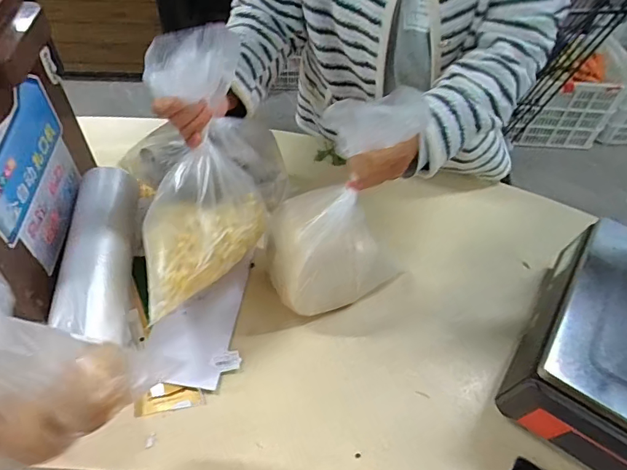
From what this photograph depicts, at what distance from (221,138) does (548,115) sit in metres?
1.95

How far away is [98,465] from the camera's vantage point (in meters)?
0.56

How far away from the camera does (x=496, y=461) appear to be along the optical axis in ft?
1.96

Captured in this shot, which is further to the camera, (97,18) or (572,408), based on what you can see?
(97,18)

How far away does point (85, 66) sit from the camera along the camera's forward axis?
2.25 metres

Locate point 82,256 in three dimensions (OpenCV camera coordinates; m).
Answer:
(-0.331, 0.031, 0.650)

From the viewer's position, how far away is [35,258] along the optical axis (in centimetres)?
63.4

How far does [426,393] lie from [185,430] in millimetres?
335

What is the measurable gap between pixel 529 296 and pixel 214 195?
53.6 cm

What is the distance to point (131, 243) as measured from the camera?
2.369 feet

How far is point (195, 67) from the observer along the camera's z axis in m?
0.55

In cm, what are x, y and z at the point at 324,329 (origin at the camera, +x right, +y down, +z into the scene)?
(1.6, 14.4, 69.3)

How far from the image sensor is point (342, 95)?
77.5 cm

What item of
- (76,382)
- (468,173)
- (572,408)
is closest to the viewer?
(76,382)

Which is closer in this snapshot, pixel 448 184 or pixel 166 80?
pixel 166 80

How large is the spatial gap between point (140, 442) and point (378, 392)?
32.2 centimetres

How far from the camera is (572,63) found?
1398mm

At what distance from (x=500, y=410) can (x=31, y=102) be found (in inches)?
30.41

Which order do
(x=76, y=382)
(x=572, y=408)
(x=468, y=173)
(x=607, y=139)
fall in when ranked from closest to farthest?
(x=76, y=382) < (x=572, y=408) < (x=468, y=173) < (x=607, y=139)

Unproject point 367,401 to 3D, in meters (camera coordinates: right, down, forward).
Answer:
(0.075, 0.230, 0.630)

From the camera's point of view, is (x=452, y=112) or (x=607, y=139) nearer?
(x=452, y=112)

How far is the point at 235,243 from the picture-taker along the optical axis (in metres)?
0.62

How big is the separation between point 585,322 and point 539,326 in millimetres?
69
